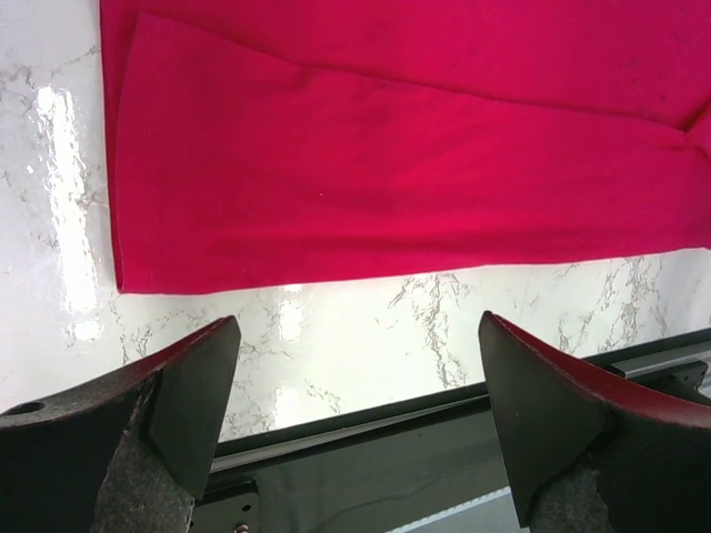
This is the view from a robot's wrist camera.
Q1. Looking at this frame, how far are the fingertips from the red cloth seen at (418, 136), in millimeters? Answer in JSON.
A1. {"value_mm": 174}

